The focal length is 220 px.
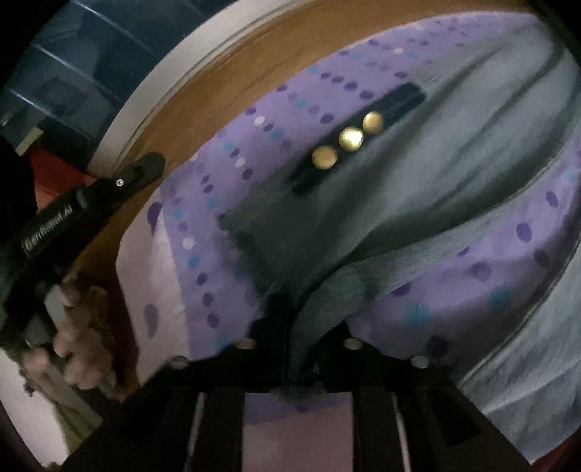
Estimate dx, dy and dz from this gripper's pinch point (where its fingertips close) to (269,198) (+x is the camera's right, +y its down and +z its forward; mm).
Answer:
(-17, -68, 24)

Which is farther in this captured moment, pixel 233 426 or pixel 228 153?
pixel 228 153

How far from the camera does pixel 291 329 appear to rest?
3.88 inches

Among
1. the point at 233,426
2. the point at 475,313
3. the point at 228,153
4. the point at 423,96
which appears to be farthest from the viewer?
the point at 228,153

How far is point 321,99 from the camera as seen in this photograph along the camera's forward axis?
0.164 metres

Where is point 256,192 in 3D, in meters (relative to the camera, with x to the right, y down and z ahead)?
(-0.026, -0.039, 0.161)

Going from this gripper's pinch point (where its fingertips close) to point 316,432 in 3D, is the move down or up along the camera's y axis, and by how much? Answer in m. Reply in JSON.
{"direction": "down", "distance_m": 0.072}

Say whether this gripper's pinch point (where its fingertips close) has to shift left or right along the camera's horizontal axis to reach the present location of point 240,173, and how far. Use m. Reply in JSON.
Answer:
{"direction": "left", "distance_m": 0.044}

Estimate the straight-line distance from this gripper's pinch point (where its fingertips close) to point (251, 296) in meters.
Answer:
0.031

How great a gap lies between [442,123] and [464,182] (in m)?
0.044

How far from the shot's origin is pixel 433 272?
0.100m

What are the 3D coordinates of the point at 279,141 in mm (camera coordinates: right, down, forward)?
(-10, -84, 168)

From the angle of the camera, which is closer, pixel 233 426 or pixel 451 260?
pixel 233 426

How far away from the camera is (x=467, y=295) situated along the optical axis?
0.289 ft

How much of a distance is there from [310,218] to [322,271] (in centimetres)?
3.7

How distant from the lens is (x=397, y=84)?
0.138 metres

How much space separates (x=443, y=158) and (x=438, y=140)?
1.2 centimetres

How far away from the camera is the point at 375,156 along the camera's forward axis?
0.129m

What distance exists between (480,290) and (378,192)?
0.081 meters

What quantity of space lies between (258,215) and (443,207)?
0.396 feet

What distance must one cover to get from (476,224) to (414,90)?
12.0 cm

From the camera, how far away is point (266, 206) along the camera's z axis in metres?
0.152

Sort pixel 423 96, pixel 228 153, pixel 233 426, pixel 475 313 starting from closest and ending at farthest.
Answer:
pixel 233 426 < pixel 475 313 < pixel 423 96 < pixel 228 153

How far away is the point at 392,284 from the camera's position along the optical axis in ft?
0.334

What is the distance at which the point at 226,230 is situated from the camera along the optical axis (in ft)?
0.544

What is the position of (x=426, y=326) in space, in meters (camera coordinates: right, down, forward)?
(0.069, 0.042, 0.094)
